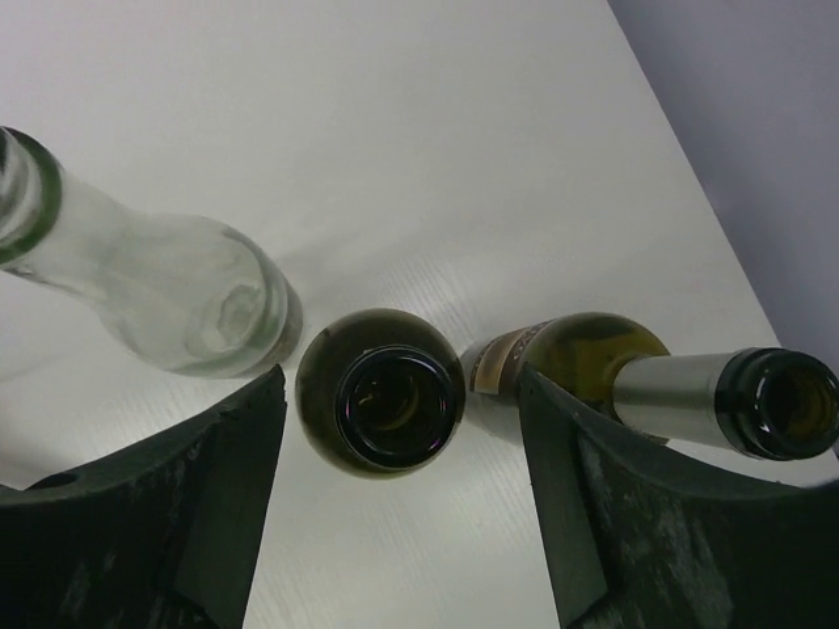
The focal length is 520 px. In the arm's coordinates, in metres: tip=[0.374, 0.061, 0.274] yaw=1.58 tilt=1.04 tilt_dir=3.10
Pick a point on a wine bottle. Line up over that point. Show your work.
Wine bottle: at (764, 402)
Where the gripper would land: (402, 385)
Gap right in the picture ≈ 0.087 m
Gap up in the picture ≈ -0.006 m
Picture right, in the arm's axes = (cos(yaw), sin(yaw)) = (cos(1.58), sin(1.58)) = (-0.009, 1.000)
Picture up, in the arm's axes = (-sin(yaw), cos(yaw)) = (-1.000, -0.009)
Move = gap right · picture right + gap up · picture up = 0.087 · (-0.009, 1.000) + (-0.006) · (-1.000, -0.009) = (0.005, 0.087) m
New position = tip + move = (0.374, 0.061) + (0.005, 0.087) = (0.379, 0.148) m
Length of the move = √(0.005² + 0.087²) = 0.087 m
Lined up already (within 0.02 m)? 0.087 ≥ 0.02, so no
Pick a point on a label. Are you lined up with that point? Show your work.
Label: at (500, 363)
Where the gripper would land: (402, 385)
Gap right in the picture ≈ 0.058 m
Gap up in the picture ≈ 0.015 m
Picture right, in the arm's axes = (cos(yaw), sin(yaw)) = (cos(1.58), sin(1.58)) = (-0.009, 1.000)
Picture up, in the arm's axes = (-sin(yaw), cos(yaw)) = (-1.000, -0.009)
Move = gap right · picture right + gap up · picture up = 0.058 · (-0.009, 1.000) + 0.015 · (-1.000, -0.009) = (-0.016, 0.058) m
New position = tip + move = (0.374, 0.061) + (-0.016, 0.058) = (0.358, 0.119) m
Length of the move = √((-0.016)² + 0.058²) = 0.060 m
Lined up (within 0.02 m)? 0.060 ≥ 0.02, so no
